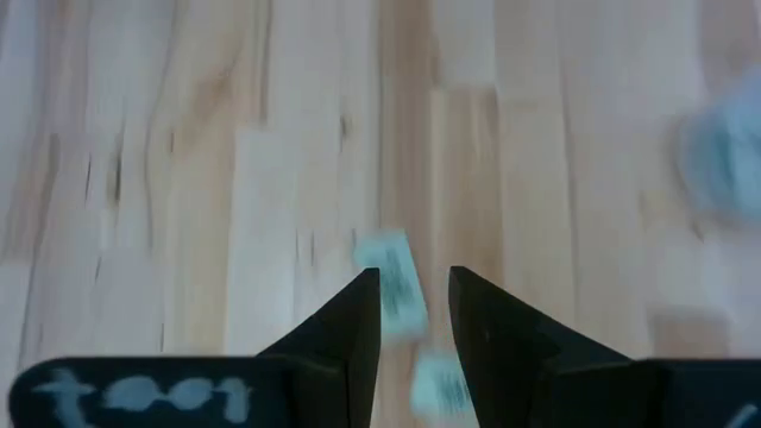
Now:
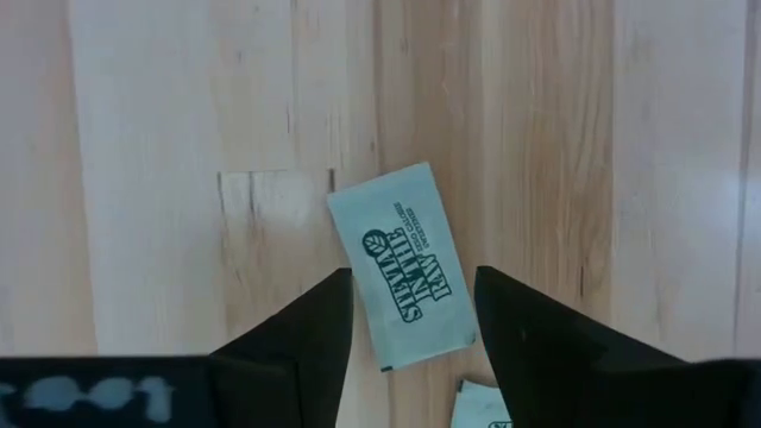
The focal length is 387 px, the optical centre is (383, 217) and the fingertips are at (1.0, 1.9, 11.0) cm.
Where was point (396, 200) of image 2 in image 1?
[388, 251]
